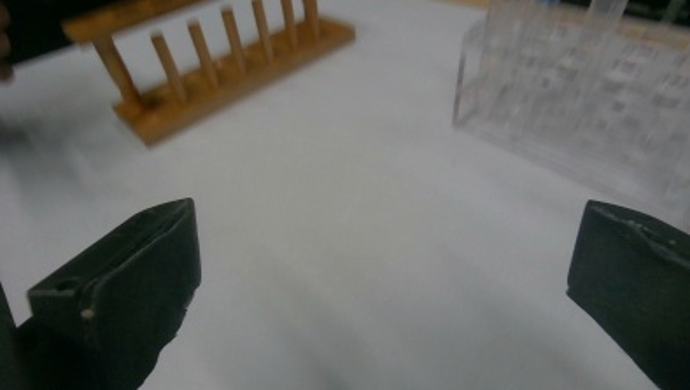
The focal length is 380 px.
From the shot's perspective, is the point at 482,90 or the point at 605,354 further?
the point at 482,90

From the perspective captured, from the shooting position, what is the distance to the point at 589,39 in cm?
21.8

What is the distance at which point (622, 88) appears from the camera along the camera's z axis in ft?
0.630

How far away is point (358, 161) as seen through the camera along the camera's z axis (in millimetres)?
273

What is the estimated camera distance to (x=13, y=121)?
0.356 metres

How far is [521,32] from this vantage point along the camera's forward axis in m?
0.229

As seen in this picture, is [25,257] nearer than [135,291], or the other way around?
[135,291]

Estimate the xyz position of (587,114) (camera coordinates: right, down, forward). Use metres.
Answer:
(0.141, -0.047, 0.220)

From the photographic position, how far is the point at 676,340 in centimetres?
6.5

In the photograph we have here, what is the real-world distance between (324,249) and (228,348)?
0.237 ft

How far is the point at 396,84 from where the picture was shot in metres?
0.341

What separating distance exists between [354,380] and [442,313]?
5.3cm

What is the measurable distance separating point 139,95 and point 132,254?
12.25 inches

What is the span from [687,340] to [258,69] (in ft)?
1.155

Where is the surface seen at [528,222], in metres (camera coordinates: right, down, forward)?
(0.107, 0.016, 0.221)

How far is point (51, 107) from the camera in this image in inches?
14.57

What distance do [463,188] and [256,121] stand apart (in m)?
0.178

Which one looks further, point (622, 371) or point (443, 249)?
point (443, 249)

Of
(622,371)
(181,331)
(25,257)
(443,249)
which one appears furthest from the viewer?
(25,257)

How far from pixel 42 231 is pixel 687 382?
319mm

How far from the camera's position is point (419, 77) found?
0.346 m

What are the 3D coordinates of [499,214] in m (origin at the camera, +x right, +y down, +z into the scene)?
(0.093, 0.011, 0.227)

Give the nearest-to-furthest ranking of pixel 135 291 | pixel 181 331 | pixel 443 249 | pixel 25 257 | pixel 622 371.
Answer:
1. pixel 135 291
2. pixel 622 371
3. pixel 181 331
4. pixel 443 249
5. pixel 25 257
